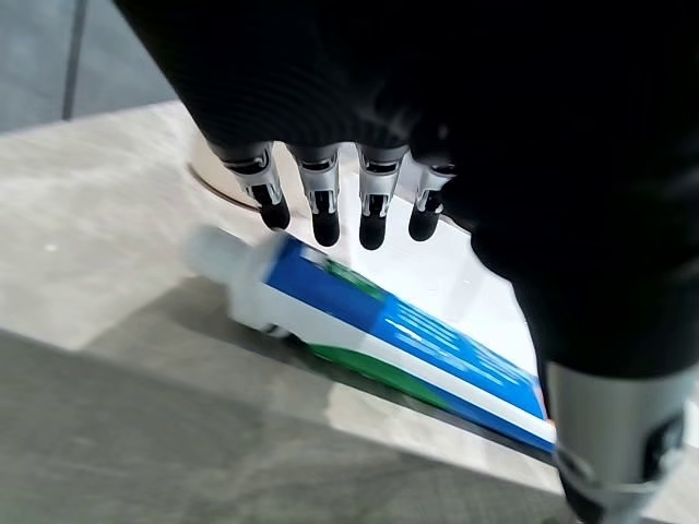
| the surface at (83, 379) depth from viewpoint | 14.4 centimeters |
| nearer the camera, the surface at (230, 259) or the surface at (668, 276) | the surface at (668, 276) |
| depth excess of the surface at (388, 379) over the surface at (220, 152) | 7.6 centimeters |
